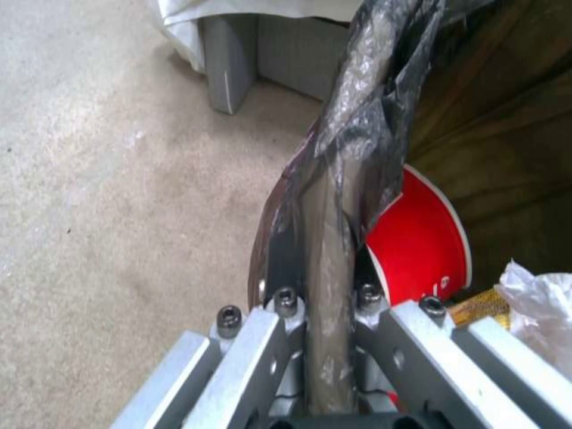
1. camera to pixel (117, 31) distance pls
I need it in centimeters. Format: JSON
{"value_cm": 82.8}
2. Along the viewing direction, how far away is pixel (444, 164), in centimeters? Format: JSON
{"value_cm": 24.3}
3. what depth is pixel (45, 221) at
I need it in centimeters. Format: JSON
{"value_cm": 49.6}
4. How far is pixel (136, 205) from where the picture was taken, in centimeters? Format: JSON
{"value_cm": 52.8}
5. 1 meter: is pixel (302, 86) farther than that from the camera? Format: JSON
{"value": false}
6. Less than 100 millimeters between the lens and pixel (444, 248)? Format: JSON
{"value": false}
